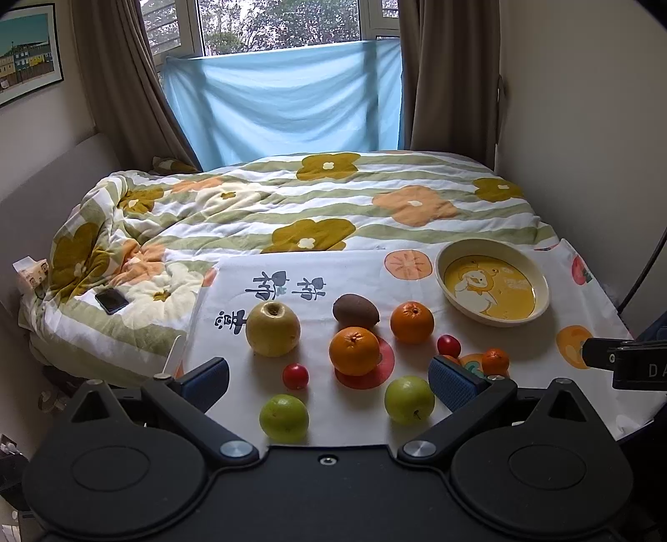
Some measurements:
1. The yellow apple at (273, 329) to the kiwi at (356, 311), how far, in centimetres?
11.4 centimetres
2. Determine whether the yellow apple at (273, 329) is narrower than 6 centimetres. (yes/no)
no
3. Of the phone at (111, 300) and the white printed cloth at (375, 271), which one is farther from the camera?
the phone
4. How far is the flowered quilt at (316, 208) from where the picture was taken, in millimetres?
1055 millimetres
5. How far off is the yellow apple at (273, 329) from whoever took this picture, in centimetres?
38.2 centimetres
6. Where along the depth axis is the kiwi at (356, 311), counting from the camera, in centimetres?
42.1 centimetres
